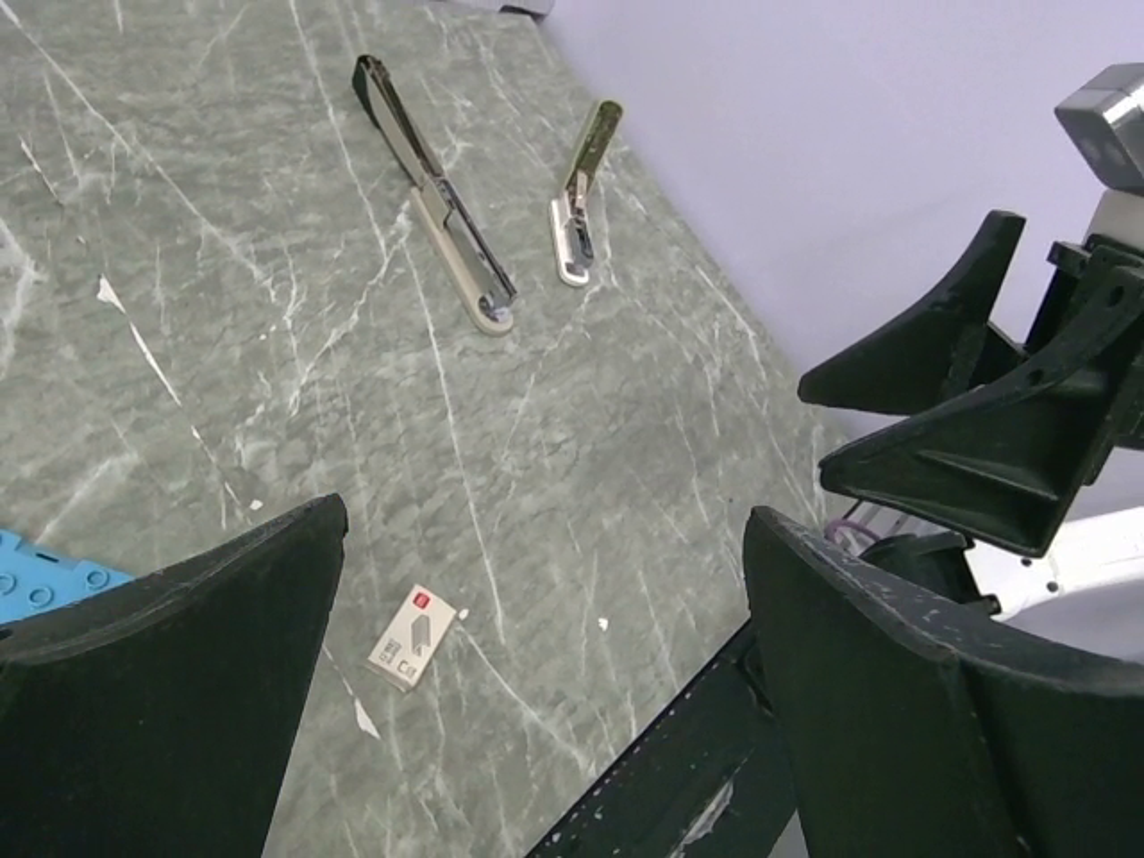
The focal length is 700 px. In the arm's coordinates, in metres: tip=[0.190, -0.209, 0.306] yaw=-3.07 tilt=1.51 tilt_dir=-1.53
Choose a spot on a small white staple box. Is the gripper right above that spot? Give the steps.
Small white staple box: at (403, 653)
Where the gripper would land: (263, 751)
Offset right in the picture ~ 0.059 m
Offset up in the picture ~ 0.057 m
Picture right, in the arm's axes = (cos(yaw), sin(yaw)) = (cos(-3.07), sin(-3.07)) = (-0.997, -0.072)
Picture up, in the arm's axes = (-sin(yaw), cos(yaw)) = (0.072, -0.997)
Move = offset right * picture right + offset up * picture up = 0.059 * (-0.997, -0.072) + 0.057 * (0.072, -0.997) = (-0.055, -0.061) m
New position = tip + move = (0.190, -0.209) + (-0.055, -0.061) = (0.135, -0.270) m
Distance to move = sqrt((-0.055)**2 + (-0.061)**2) = 0.082 m
Lined up (within 0.02 m)? 0.082 >= 0.02, so no
